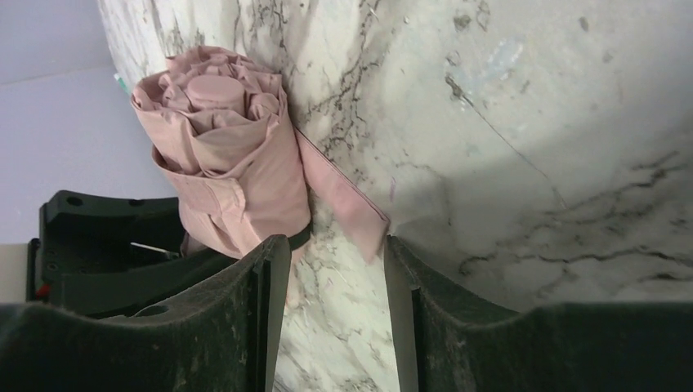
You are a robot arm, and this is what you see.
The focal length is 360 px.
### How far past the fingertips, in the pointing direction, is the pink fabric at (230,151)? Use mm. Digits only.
31

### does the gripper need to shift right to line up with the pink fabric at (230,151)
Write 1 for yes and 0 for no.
0

